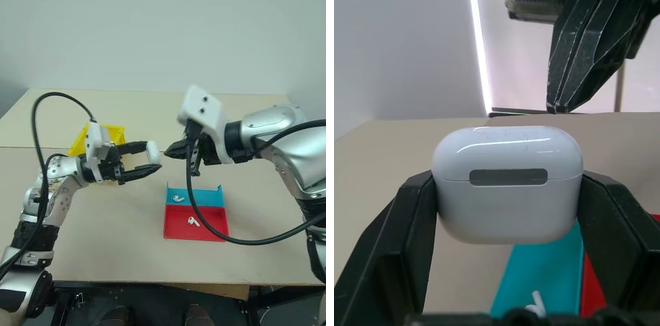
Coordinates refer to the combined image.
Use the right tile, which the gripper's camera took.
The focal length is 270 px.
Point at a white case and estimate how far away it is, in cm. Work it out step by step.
Location: (507, 181)
Endpoints: (436, 185), (579, 185)
Apparent size = 579 − 436 = 143 px
Actual size ≈ 4.5 cm
Depth = focal length × actual size / apparent size = 270 × 4.5 / 143 = 8.5 cm
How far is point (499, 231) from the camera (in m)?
0.09
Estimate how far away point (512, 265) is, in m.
0.28
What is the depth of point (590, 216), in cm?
8.4
